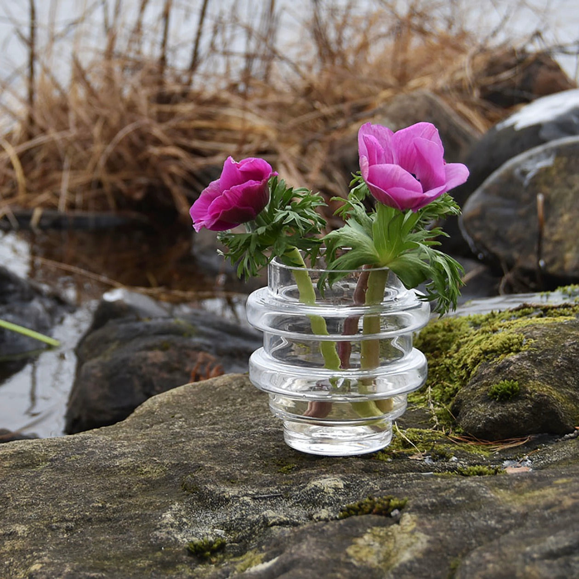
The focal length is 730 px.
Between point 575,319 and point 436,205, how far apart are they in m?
0.66

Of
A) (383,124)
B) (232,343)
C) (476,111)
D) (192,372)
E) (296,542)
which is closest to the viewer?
(296,542)

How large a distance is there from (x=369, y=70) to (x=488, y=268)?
324 cm

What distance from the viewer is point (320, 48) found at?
646cm

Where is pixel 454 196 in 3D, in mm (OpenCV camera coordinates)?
(1034, -579, 4586)

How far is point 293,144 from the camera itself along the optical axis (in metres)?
6.37

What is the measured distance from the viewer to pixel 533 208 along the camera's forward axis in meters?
3.62

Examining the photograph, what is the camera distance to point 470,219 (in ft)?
12.4

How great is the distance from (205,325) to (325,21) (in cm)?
392

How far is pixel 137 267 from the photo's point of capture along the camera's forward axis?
18.2 feet

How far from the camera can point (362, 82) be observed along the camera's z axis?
6.34 m

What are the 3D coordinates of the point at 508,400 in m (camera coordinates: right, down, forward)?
(0.48, 0.24, 1.60)

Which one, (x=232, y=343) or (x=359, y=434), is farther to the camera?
(x=232, y=343)

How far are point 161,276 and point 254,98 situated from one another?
2343 millimetres

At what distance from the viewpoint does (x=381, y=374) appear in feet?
4.87

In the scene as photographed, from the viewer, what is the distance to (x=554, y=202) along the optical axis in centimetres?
355

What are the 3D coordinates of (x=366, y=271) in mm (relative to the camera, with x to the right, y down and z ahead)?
(149, -34, 1423)

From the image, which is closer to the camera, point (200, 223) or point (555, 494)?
point (555, 494)

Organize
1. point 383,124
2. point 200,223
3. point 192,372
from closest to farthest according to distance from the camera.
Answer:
1. point 200,223
2. point 192,372
3. point 383,124

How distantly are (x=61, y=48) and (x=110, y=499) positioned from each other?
624 cm

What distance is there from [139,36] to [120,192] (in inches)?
57.3

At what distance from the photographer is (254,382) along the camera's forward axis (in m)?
1.58

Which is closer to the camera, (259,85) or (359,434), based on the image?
(359,434)
